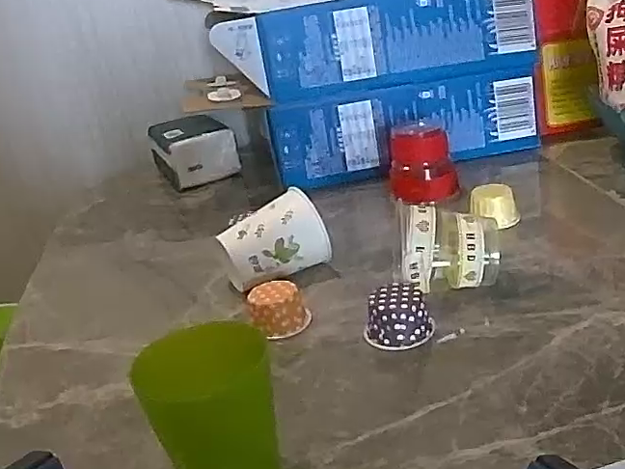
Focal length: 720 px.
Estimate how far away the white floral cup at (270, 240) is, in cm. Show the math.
True size ≈ 8.0 cm
Edge pixels: (226, 258), (321, 220)
Apparent size = √((321 - 226)² + (258 - 220)²) = 102 px
Depth = focal length · true size / apparent size = 720 · 8.0 / 102 = 56.5 cm
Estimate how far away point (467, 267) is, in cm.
49.1
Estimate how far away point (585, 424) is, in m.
0.365
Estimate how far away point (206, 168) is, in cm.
85.1
